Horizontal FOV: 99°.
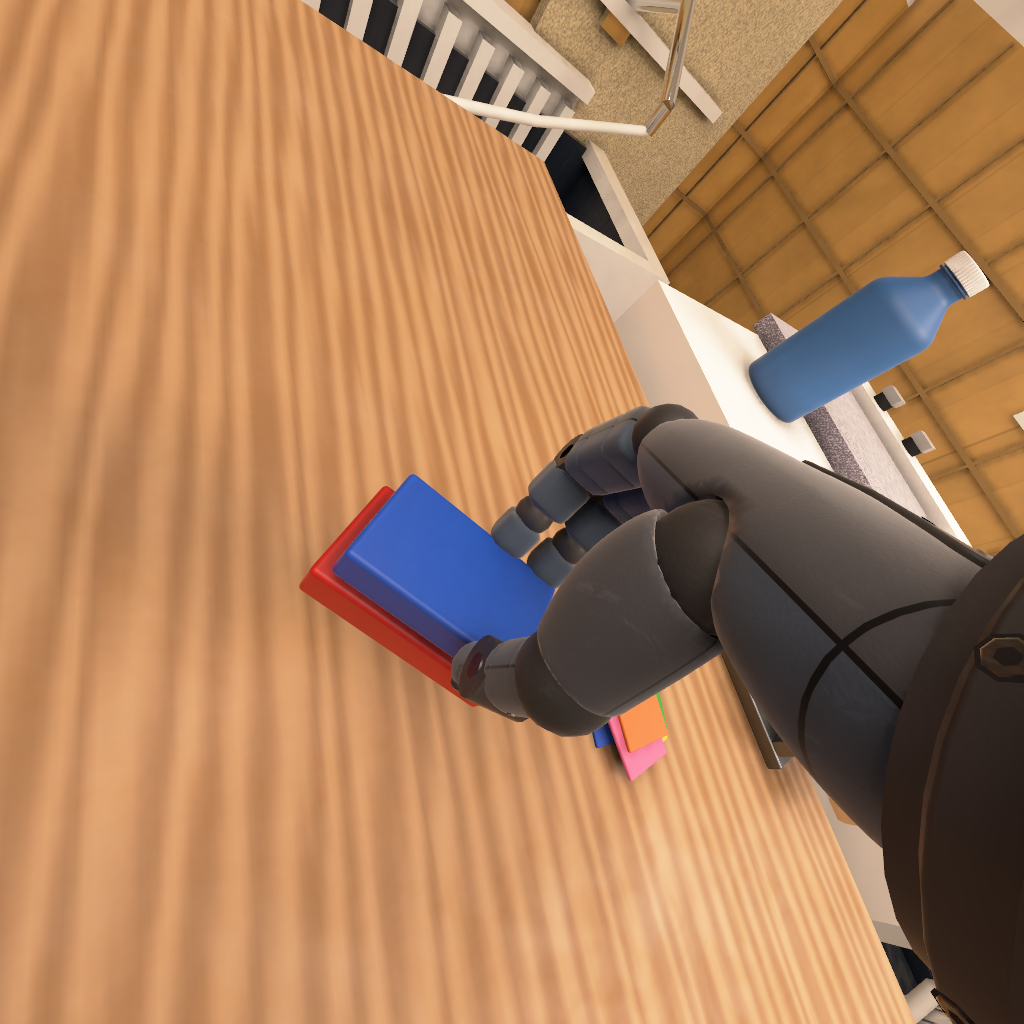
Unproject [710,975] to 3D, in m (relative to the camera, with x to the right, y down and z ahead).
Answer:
(0.112, 0.261, 0.245)

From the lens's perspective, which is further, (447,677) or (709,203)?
(709,203)

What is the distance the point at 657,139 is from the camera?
5.678 ft

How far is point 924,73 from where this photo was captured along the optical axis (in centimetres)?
157.4

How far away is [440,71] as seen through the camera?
4.318 ft

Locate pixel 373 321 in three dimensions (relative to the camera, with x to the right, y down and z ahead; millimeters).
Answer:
(-97, -133, 304)

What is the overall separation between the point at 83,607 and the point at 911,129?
260.3 centimetres

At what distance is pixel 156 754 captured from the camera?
15.6 cm

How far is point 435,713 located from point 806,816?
34.1cm

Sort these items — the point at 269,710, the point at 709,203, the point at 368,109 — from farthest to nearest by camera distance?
the point at 709,203
the point at 368,109
the point at 269,710

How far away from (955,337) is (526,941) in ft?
7.191

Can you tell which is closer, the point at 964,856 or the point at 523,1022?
the point at 964,856

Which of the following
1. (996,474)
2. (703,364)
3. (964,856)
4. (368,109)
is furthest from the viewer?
(996,474)

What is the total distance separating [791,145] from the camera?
6.264 ft

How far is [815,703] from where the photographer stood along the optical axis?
47mm

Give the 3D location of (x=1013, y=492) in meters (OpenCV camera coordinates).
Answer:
(1.644, -0.064, 1.423)

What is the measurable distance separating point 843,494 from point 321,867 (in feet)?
0.703

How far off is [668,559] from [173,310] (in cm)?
27.8

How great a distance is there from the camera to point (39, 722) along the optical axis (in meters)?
0.143

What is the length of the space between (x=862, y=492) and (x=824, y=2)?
2.421 metres

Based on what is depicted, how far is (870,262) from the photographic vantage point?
1702 mm

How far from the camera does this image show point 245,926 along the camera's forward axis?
0.151 m

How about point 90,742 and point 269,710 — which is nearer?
point 90,742
